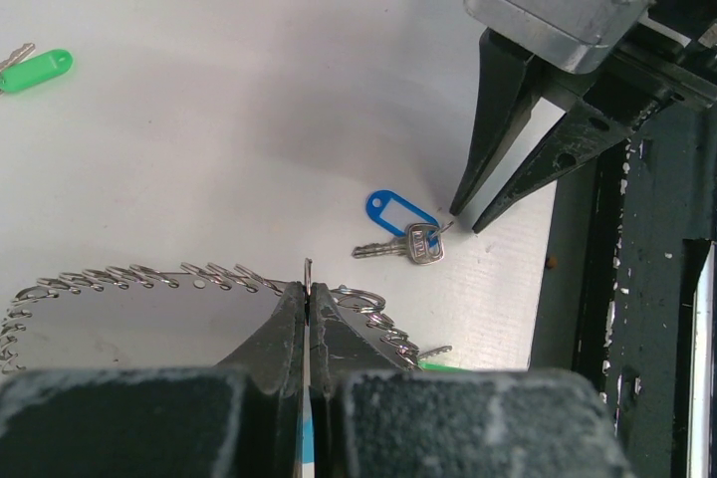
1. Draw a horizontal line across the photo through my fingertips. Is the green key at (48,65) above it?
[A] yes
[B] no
A
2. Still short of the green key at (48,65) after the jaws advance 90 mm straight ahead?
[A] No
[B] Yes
B
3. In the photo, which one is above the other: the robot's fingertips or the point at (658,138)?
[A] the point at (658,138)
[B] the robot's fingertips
A
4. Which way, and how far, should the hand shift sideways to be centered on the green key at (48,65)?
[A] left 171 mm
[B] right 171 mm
A
